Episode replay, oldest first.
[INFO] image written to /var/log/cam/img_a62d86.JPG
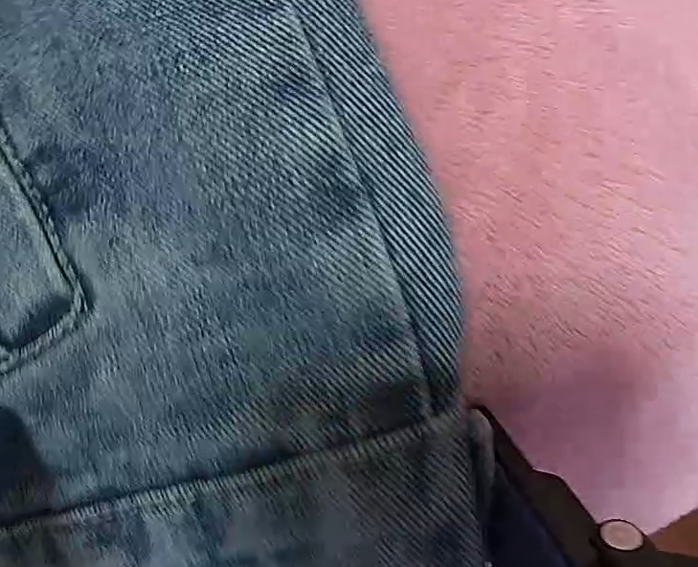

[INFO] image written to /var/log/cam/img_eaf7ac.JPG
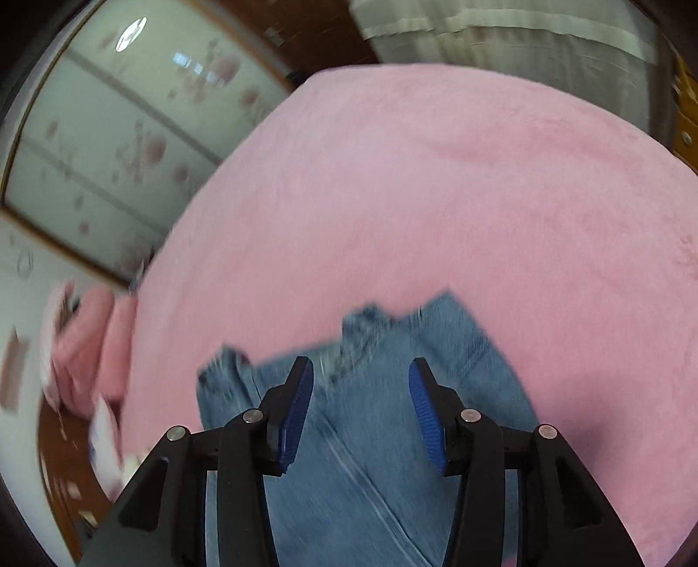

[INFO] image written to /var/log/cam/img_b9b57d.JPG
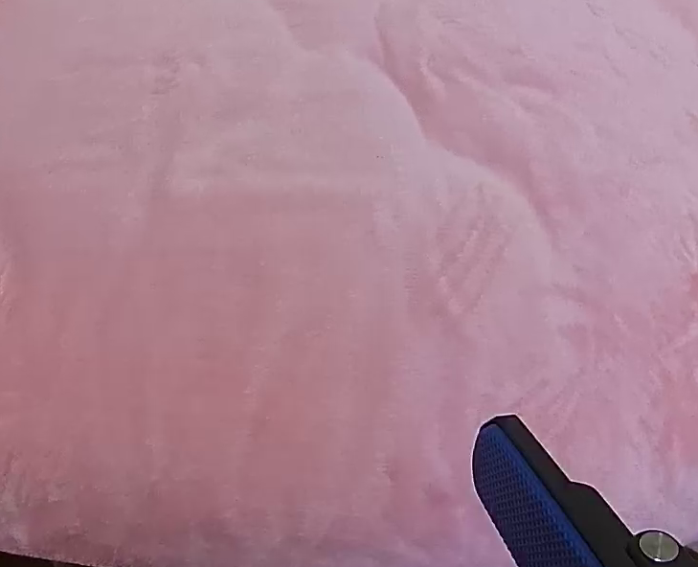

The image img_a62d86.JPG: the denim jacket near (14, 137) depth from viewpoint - 0.100 m
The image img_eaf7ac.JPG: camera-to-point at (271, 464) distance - 0.064 m
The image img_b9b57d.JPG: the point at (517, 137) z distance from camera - 0.632 m
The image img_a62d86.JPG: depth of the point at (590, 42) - 0.105 m
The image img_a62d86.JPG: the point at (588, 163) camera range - 0.107 m
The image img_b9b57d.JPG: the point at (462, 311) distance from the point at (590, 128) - 0.293 m
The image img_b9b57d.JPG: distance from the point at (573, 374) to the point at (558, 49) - 0.428 m
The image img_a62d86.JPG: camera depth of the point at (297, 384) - 0.102 m
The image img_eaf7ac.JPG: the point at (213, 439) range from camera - 0.069 m
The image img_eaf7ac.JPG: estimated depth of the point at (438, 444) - 0.071 m
